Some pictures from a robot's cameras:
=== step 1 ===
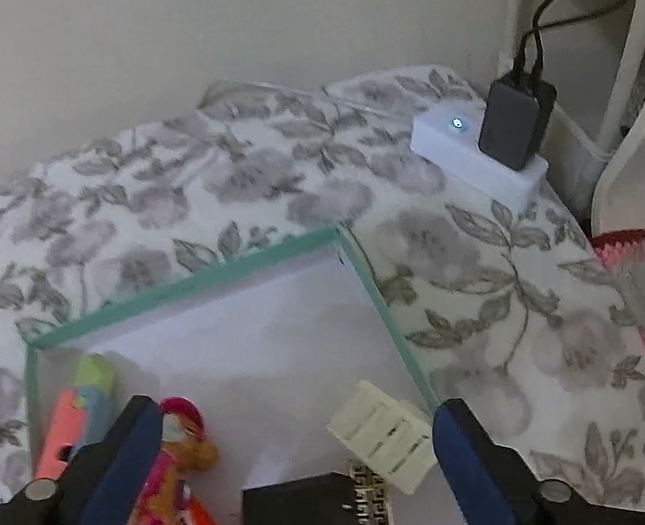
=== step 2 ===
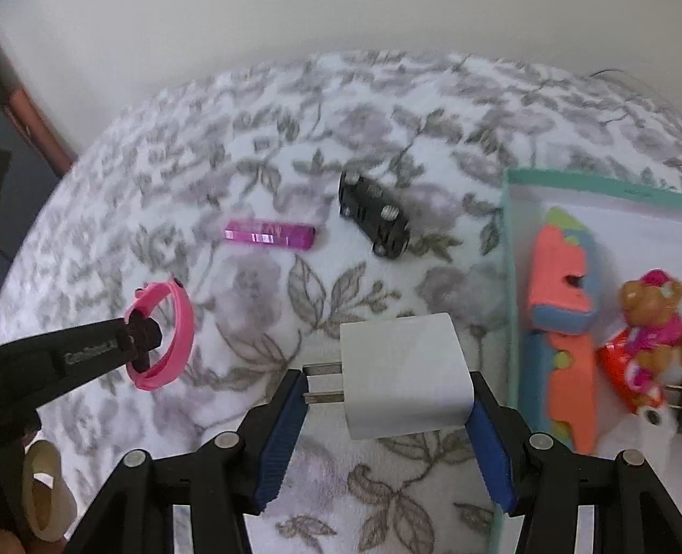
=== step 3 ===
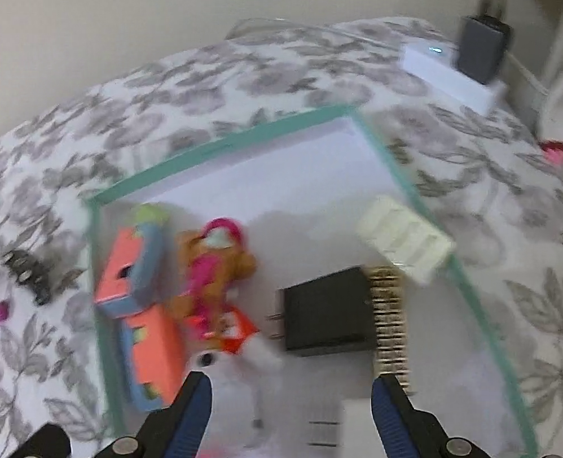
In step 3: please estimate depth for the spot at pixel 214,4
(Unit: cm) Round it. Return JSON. {"value_cm": 40}
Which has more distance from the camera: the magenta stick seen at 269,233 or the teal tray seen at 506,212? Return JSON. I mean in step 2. {"value": "magenta stick"}
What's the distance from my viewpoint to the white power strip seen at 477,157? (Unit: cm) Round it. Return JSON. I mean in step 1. {"value_cm": 32}
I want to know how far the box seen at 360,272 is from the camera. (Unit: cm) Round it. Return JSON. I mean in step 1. {"value_cm": 26}
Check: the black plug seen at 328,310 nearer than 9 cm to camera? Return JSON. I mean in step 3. {"value": false}
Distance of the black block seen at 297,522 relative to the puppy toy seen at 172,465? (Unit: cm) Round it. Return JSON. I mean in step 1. {"value_cm": 6}
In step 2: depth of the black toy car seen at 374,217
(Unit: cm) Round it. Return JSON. {"value_cm": 20}
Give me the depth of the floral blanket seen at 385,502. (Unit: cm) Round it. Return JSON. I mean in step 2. {"value_cm": 14}
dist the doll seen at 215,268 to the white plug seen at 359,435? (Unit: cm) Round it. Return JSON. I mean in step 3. {"value_cm": 11}
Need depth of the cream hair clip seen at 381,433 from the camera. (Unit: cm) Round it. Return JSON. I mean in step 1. {"value_cm": 18}
